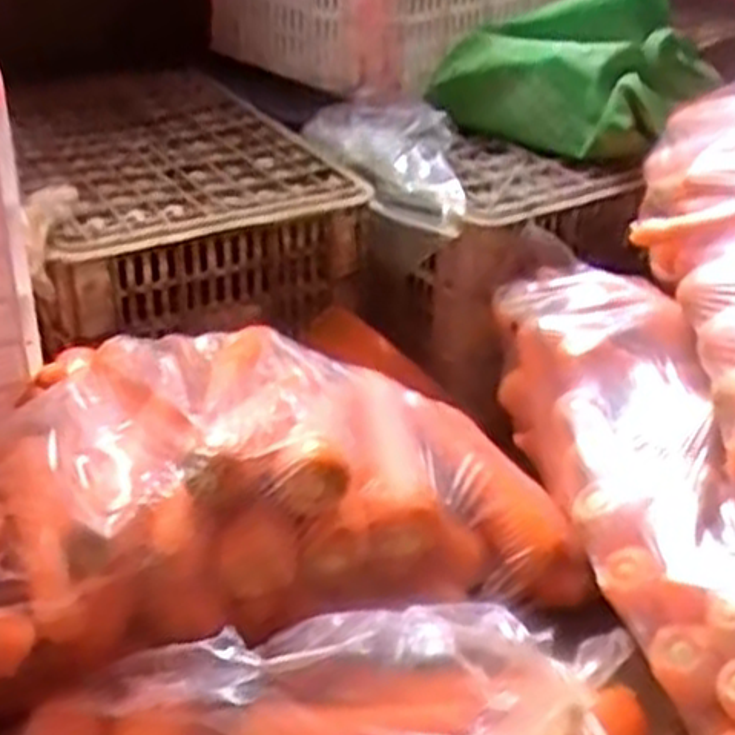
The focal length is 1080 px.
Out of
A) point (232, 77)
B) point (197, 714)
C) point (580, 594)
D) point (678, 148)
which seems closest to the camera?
point (197, 714)

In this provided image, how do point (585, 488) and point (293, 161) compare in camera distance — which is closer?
point (585, 488)

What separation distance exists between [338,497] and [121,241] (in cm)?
30.0

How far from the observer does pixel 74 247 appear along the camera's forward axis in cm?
90.1

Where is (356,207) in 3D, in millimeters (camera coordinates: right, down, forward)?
(-10, -150, 1013)

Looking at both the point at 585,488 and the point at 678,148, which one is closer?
the point at 585,488

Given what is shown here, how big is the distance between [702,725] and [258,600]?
1.077 feet

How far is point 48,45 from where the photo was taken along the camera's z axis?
1.060 meters

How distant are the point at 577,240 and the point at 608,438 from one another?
272 mm

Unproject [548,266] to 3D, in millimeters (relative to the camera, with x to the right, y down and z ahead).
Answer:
(174, -97, 1026)

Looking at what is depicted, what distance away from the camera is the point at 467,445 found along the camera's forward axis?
93.7 cm

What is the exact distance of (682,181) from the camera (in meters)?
0.946

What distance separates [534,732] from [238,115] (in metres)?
0.676

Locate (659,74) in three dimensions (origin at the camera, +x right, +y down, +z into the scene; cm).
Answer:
(30.0, -30.2, 109.4)

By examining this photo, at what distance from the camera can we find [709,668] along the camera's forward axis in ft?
2.455

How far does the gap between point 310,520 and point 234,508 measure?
0.193 feet

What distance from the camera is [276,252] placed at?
100.4 centimetres

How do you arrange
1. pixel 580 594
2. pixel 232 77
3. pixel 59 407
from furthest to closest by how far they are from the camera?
pixel 232 77 → pixel 580 594 → pixel 59 407

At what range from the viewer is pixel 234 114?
3.678 ft

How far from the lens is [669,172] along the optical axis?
100.1 cm

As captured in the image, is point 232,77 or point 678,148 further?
point 232,77

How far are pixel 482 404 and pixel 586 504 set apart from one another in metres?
0.242

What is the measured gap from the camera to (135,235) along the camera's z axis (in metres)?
0.928
